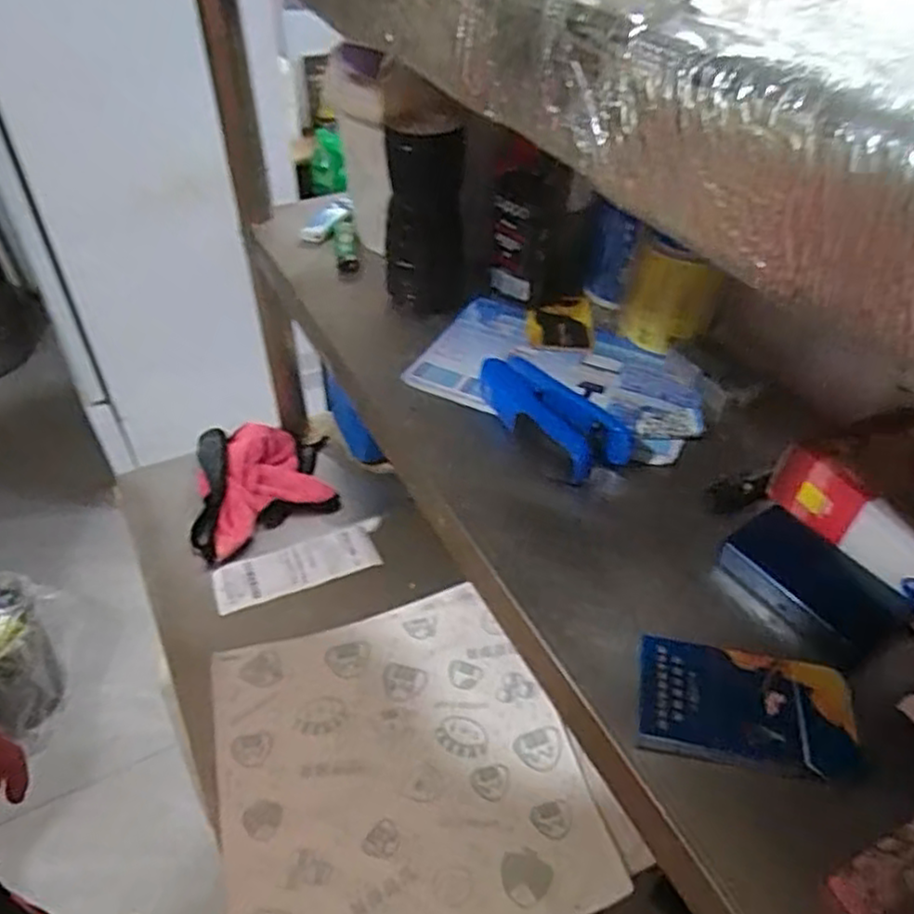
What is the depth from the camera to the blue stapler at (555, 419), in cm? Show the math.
Opposite edges: (486, 359), (616, 468)
Real size across the view ≈ 11.8 cm
Apparent size = √((616 - 486)² + (468 - 359)²) = 170 px
Focal length ≈ 730 px
Depth = focal length × real size / apparent size = 730 × 11.8 / 170 = 50.7 cm
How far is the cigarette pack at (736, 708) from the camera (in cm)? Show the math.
Opposite edges: (639, 691), (857, 728)
Real size across the view ≈ 10.7 cm
Apparent size = √((857 - 639)² + (728 - 691)²) = 221 px
Depth = focal length × real size / apparent size = 730 × 10.7 / 221 = 35.3 cm
